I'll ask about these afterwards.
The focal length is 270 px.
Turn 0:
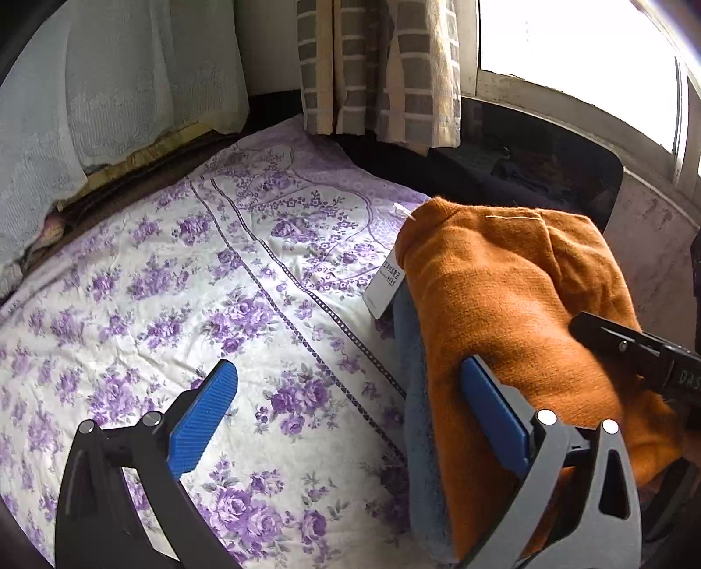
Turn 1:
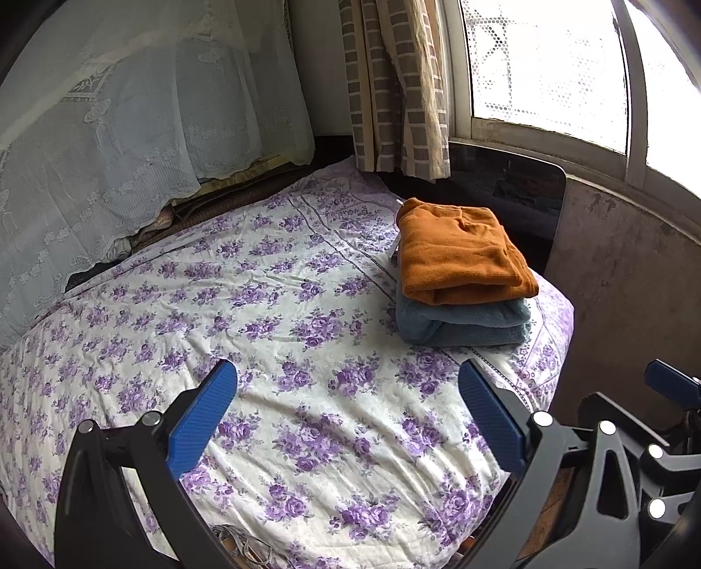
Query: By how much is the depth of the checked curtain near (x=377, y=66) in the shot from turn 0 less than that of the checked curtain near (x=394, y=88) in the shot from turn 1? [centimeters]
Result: 21.1 cm.
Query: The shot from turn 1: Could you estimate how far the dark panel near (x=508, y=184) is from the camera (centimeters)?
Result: About 53.6 cm.
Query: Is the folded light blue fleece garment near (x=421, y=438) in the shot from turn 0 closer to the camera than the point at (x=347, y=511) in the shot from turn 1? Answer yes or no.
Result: Yes.
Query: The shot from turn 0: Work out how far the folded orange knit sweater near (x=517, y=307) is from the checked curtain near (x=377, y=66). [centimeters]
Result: About 38.1 cm.
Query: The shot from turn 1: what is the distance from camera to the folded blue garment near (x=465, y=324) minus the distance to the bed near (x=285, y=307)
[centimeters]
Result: About -11.5 cm.
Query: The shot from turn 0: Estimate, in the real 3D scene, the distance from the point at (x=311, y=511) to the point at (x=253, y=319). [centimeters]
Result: About 16.4 cm.
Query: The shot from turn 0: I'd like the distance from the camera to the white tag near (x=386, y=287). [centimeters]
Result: About 21.2 cm.
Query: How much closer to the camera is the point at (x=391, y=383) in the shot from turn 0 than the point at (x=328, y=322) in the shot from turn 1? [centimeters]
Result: 18.7 cm.
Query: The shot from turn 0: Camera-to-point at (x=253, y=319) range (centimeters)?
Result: About 22.9 cm.
